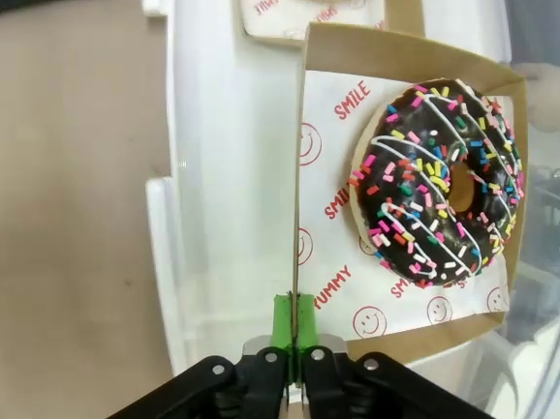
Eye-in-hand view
shallower of the surface at (48, 70) and the surface at (42, 345): surface at (48, 70)
the surface at (54, 215) depth (centimeters): 20.3
camera depth of the surface at (211, 259) (centimeters): 23.2
the surface at (404, 323) camera range (centimeters): 17.3
the surface at (240, 237) camera depth (centimeters): 23.4
the surface at (34, 69) distance from lens (centimeters): 18.0
